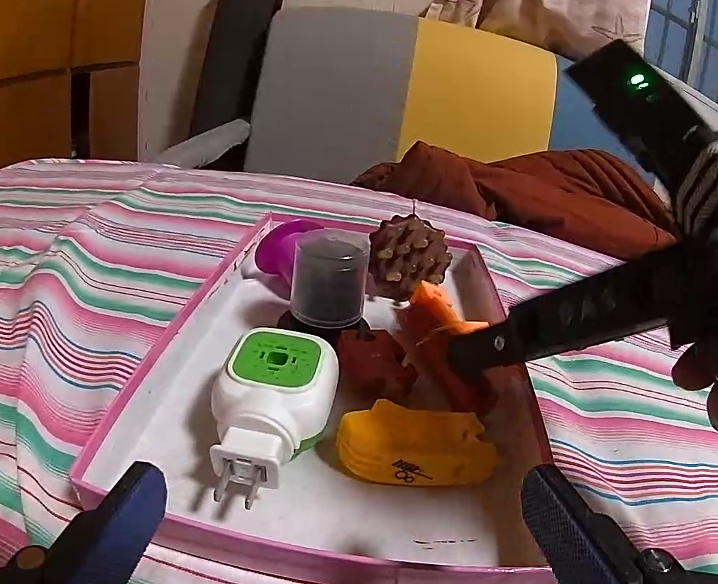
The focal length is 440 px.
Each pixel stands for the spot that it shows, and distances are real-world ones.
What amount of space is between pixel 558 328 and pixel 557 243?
483 mm

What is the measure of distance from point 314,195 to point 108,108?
1006 millimetres

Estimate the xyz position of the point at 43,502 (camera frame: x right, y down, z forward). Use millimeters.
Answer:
(-135, 86, 134)

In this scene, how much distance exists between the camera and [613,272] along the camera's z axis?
4.25 inches

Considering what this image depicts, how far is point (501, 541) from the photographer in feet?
0.52

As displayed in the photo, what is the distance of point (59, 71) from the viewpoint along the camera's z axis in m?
0.82

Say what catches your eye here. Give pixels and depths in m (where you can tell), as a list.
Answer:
- pink-rimmed white tray [148,409]: 0.190 m
- clear-capped black pot [329,285]
- dark red block [372,367]: 0.225 m
- rust-brown garment [553,182]
- brown studded disc [411,253]: 0.323 m

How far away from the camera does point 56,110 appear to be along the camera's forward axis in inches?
33.89

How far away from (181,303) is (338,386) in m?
0.14

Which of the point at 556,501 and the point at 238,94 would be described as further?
the point at 238,94

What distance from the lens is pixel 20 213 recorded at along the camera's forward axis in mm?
412

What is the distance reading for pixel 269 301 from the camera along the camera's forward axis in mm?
304

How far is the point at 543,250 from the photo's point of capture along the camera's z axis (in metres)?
0.50

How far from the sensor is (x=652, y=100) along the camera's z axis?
0.353ft

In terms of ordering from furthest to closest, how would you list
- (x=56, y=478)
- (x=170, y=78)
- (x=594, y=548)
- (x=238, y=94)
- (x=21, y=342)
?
(x=170, y=78) > (x=238, y=94) > (x=21, y=342) > (x=56, y=478) > (x=594, y=548)

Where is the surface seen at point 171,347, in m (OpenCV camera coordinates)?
(-0.099, 0.028, 0.215)

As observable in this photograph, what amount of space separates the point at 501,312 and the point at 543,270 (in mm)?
202

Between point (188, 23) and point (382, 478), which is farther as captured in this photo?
point (188, 23)
